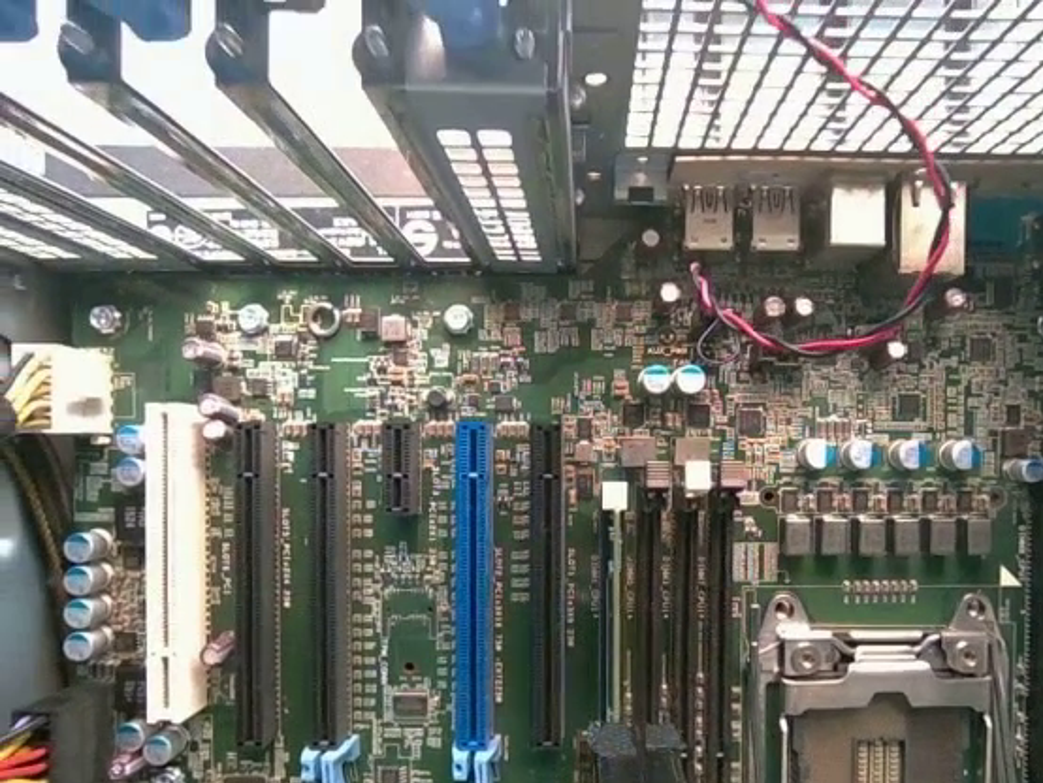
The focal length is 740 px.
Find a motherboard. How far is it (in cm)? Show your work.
Pixel: (462, 526)
Edges: (100, 582), (1029, 551)
Span in the image = sqrt((1029 - 100)^2 + (582 - 551)^2) = 930 px
Actual span: about 26.7 cm
Depth = focal length * actual span / span in the image = 740 * 26.7 / 930 = 21.2 cm
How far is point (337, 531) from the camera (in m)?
0.205
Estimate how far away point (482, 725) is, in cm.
20.3
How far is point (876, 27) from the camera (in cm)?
12.2
